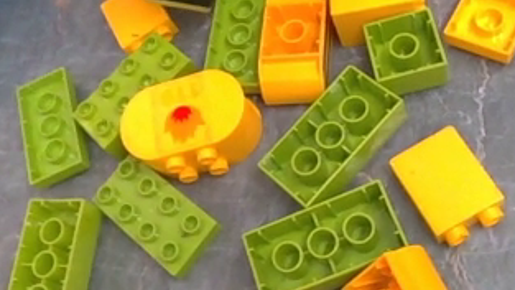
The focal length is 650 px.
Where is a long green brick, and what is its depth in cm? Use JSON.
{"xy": [306, 254], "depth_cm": 27.3}
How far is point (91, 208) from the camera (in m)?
0.32
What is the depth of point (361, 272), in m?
0.26
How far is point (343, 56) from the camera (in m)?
0.33
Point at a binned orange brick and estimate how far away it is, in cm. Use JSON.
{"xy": [489, 23], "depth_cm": 30.1}
